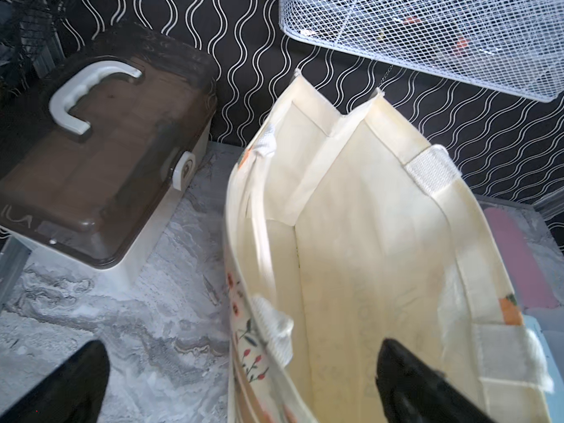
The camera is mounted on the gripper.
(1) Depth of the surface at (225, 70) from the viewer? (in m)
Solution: approx. 0.503m
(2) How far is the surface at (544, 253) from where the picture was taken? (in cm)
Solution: approx. 74.2cm
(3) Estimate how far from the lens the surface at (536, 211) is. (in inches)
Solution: approx. 32.5in
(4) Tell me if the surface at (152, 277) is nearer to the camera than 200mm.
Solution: no
